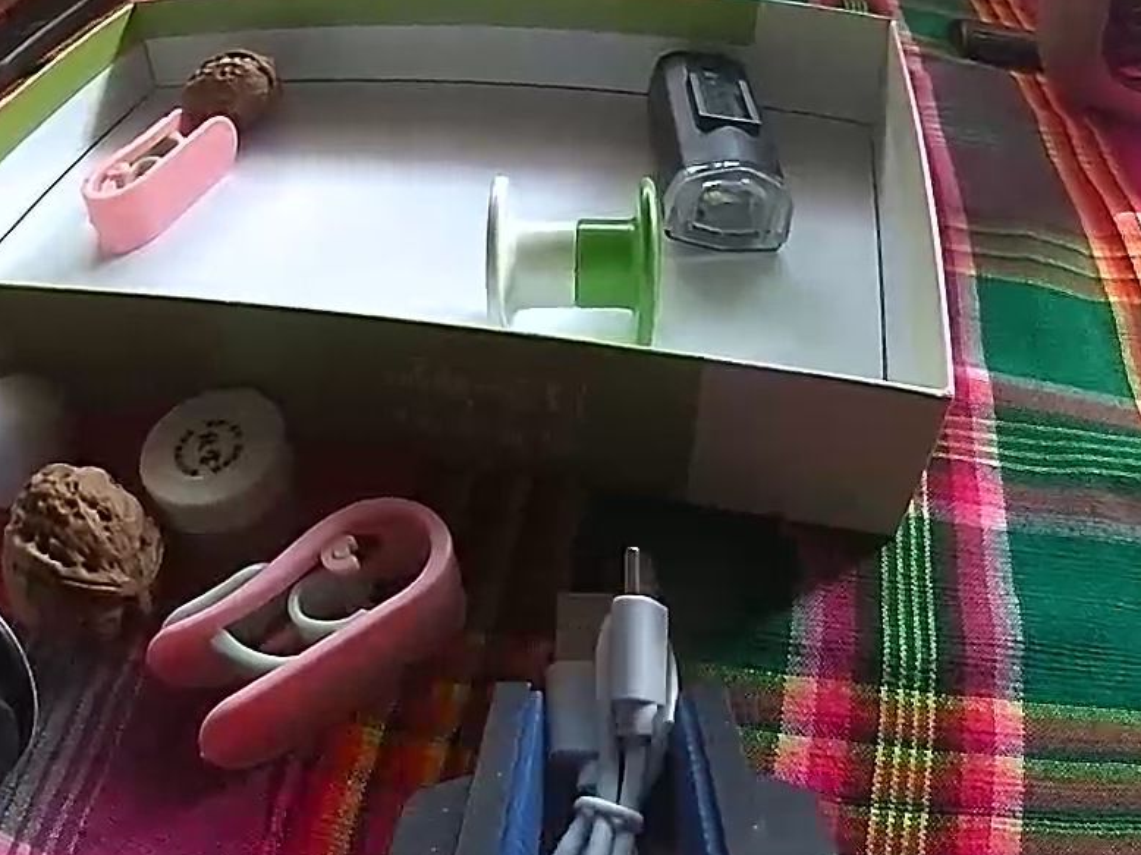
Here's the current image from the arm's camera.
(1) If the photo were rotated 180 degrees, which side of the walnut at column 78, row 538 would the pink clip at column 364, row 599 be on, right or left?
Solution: left
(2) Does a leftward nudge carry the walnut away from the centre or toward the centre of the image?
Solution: away from the centre
